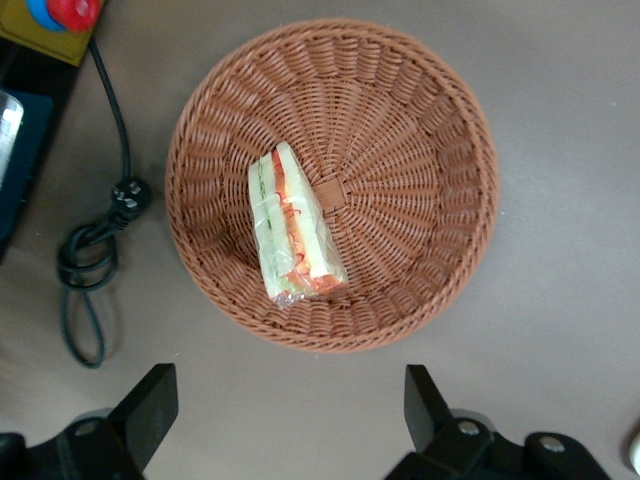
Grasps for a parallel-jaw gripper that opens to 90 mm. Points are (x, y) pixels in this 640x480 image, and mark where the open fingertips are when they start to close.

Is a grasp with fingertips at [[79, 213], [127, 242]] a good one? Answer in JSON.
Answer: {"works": true}

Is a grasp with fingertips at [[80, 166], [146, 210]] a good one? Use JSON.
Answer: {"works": false, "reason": "off_balance"}

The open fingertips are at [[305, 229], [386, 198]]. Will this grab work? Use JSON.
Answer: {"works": false, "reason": "finger_hits_object"}

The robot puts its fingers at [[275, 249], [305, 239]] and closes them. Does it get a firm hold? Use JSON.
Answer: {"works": false, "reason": "too_narrow"}

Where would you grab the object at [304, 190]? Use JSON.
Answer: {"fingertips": [[242, 251], [336, 225]]}

